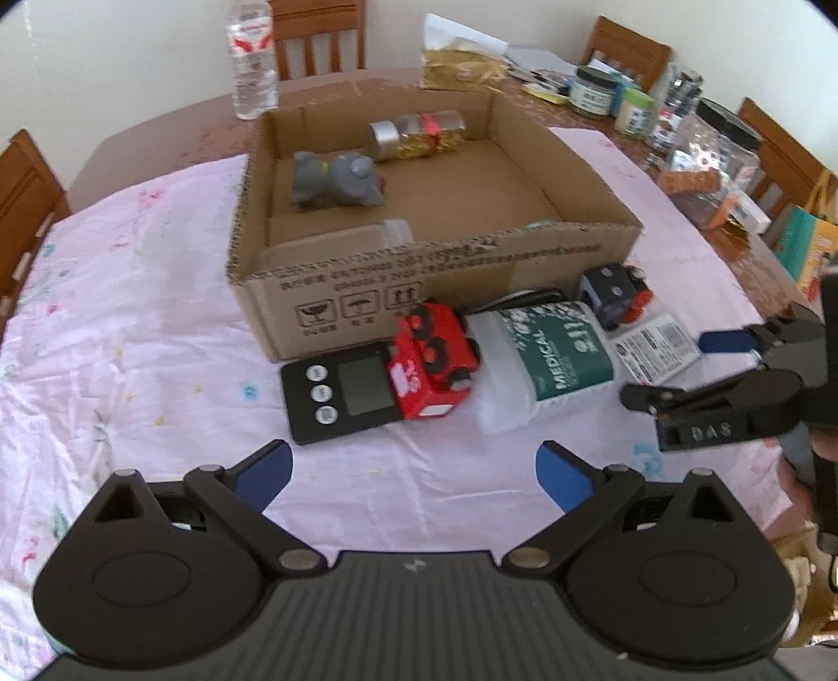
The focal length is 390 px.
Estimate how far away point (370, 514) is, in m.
0.19
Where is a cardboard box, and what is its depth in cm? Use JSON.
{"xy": [504, 213], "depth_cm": 30.1}
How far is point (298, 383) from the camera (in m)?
0.22
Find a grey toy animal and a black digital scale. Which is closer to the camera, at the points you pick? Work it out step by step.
Grey toy animal: at (353, 180), depth ≈ 26.3 cm
Black digital scale: at (339, 393), depth ≈ 21.7 cm
Compare the depths: 21.7 < 26.3
Closer to the camera: black digital scale
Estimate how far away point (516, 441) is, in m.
0.21
